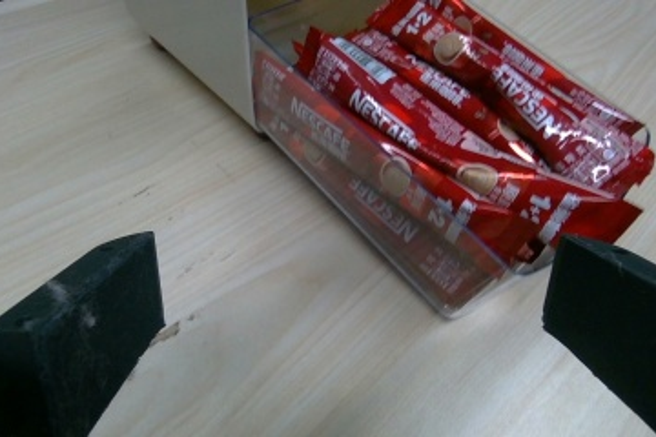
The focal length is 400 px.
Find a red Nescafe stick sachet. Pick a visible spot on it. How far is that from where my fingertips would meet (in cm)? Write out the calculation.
Where the fingertips would meet: pixel (350, 244), depth: about 11.4 cm
Red Nescafe stick sachet: pixel (560, 204), depth: about 13.5 cm
Forward = object depth - fingertip depth = 13.5 - 11.4 = 2.1 cm
Right of the fingertips: about 7.4 cm
Down from the fingertips: about -1.2 cm
Straight-line distance = sqrt(forward^2 + right^2 + down^2) = sqrt(2.1^2 + 7.4^2 + (-1.2)^2) = 7.8 cm
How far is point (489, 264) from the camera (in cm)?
14.4
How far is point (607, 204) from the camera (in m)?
0.13
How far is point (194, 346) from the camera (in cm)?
17.4
